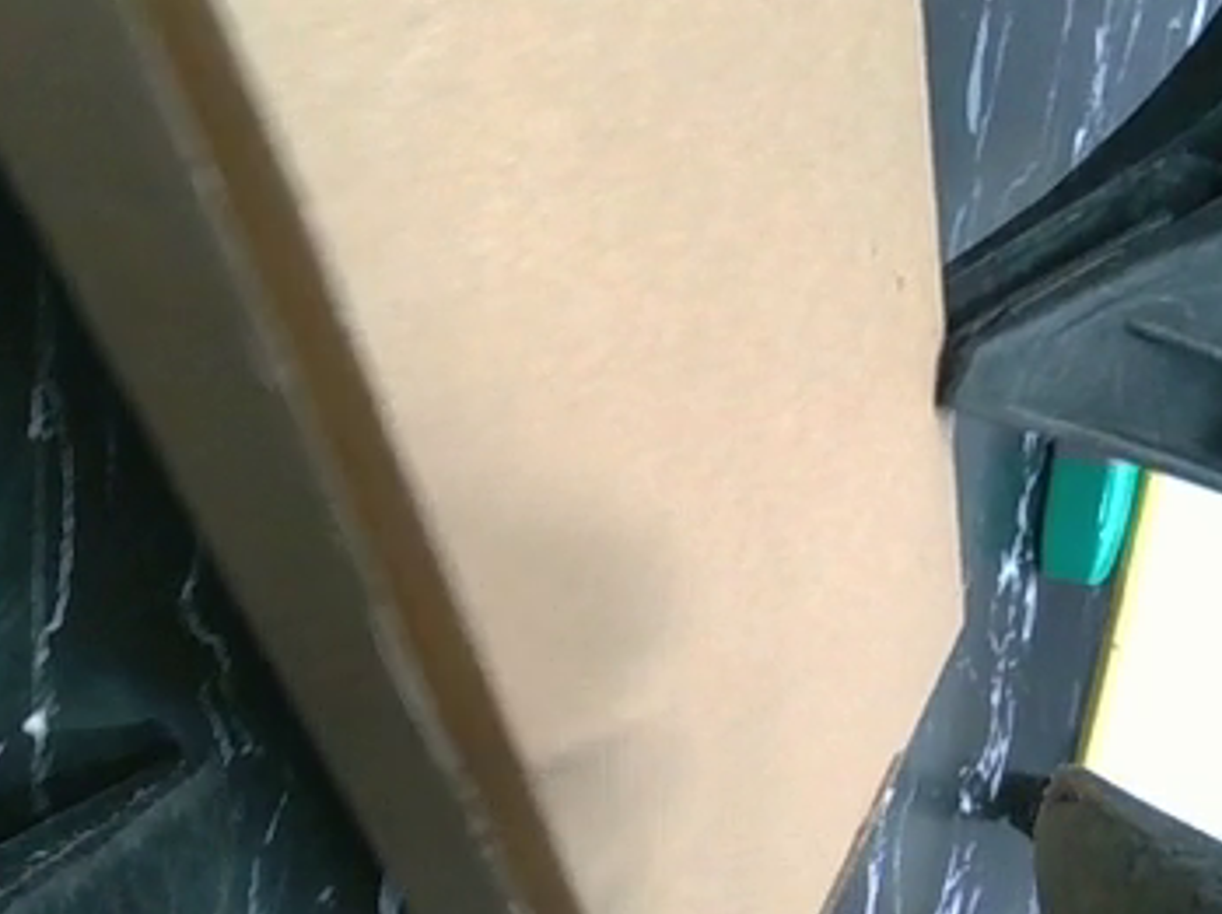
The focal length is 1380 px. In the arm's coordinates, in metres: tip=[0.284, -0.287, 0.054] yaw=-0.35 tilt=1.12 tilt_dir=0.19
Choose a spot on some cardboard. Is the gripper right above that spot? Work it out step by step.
Cardboard: pixel (456, 124)
Where the gripper would land: (582, 778)
Error right in the picture ≈ -0.016 m
Error up in the picture ≈ 0.068 m
Picture right, in the arm's axes = (cos(yaw), sin(yaw)) = (cos(-0.35), sin(-0.35)) = (0.939, -0.343)
Picture up, in the arm's axes = (-sin(yaw), cos(yaw)) = (0.343, 0.939)
Move = error right × picture right + error up × picture up = -0.016 × (0.939, -0.343) + 0.068 × (0.343, 0.939) = (0.008, 0.069) m
Target = tip + move = (0.284, -0.287) + (0.008, 0.069) = (0.292, -0.218) m
Distance to move = √(0.008² + 0.069²) = 0.069 m
Lined up (within 0.02 m)? 0.069 ≥ 0.02, so no
